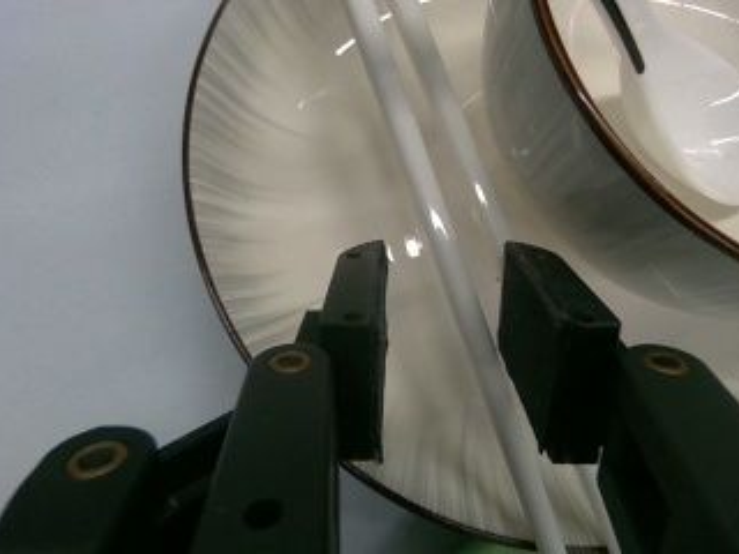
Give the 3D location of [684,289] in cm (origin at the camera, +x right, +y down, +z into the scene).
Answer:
(5.7, 0.2, 8.7)

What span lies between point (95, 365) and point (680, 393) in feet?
0.425

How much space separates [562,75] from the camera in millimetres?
74

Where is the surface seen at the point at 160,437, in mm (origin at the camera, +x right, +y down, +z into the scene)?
(-52, 40, 128)

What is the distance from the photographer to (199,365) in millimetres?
133

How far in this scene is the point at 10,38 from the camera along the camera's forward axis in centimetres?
14.8

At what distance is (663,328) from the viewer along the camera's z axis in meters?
0.137

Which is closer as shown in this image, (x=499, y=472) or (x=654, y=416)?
(x=654, y=416)

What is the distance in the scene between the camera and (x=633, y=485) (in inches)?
2.56

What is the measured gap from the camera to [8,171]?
0.459 feet

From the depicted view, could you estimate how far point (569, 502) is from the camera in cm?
9.2

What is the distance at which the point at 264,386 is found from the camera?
68 mm

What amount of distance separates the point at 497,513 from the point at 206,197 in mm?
91

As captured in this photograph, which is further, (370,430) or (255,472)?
(370,430)

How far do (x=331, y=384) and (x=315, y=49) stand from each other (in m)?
0.106

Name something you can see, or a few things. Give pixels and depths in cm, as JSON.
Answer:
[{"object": "white spoon", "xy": [703, 128], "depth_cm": 12.5}, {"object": "white plate", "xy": [275, 183], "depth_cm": 13.3}, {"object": "white bowl", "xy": [562, 128], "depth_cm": 7.9}]

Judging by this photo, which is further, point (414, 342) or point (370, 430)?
point (414, 342)
